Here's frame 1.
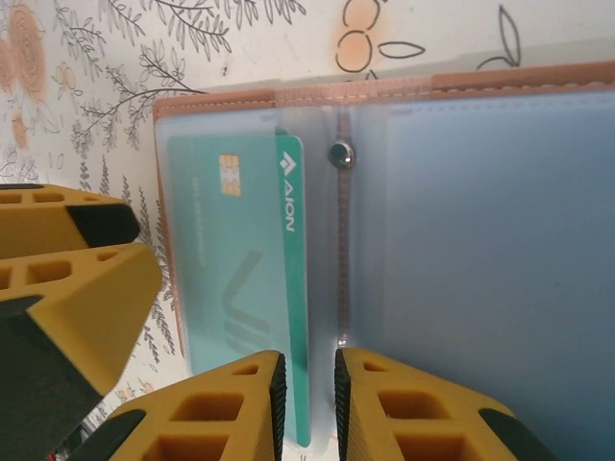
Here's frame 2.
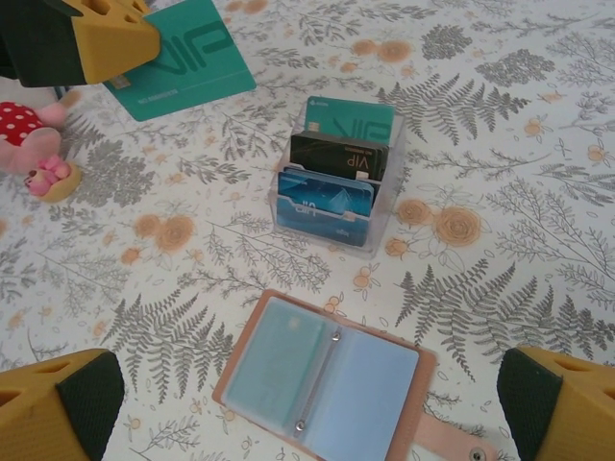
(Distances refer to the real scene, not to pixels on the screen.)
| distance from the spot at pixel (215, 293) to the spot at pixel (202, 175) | 154 mm |
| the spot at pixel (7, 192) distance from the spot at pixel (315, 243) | 469 mm |
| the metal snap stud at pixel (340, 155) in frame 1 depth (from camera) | 90 mm |
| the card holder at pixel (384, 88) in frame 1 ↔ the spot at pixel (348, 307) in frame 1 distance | 55 mm |
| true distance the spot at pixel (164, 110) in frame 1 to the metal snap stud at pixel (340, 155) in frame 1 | 78 mm |
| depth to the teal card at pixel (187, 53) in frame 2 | 199 mm |
